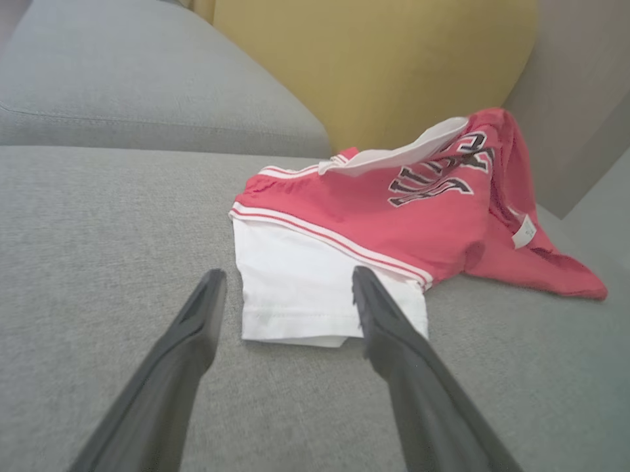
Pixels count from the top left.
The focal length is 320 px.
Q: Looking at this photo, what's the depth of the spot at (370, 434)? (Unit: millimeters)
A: 154
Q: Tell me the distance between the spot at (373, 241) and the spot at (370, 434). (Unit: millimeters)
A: 145
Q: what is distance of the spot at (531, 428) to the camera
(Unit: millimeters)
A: 193
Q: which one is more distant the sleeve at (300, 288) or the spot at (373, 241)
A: spot at (373, 241)
